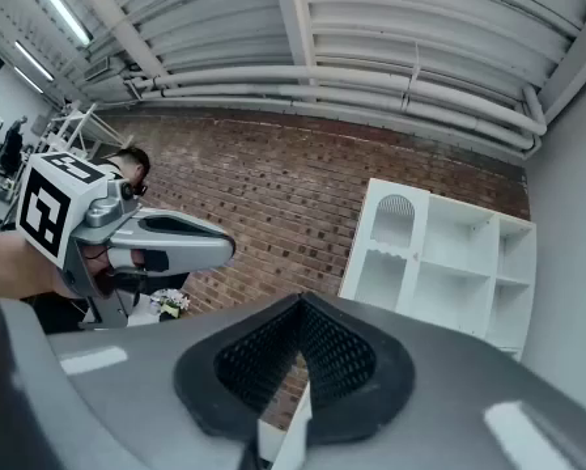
- How far does the camera sit from point (362, 170) in metres?
- 1.2 m
- Could you work out the distance between point (362, 170) and point (241, 96) in metres?
- 1.2 m
- whether point (211, 189) is farther from the viewer than point (353, 90)
- Yes
- How much distance lies between point (220, 278) and point (211, 189), point to point in metres?
- 0.7 m
- Which is closer to where the photo was taken from, point (212, 221) or point (332, 257)?
- Point (332, 257)
- Camera distance of point (241, 96) in metres?
- 1.4 m
- Roughly how far is point (212, 221) from point (332, 257) in the actual scene in metres?
- 0.9 m
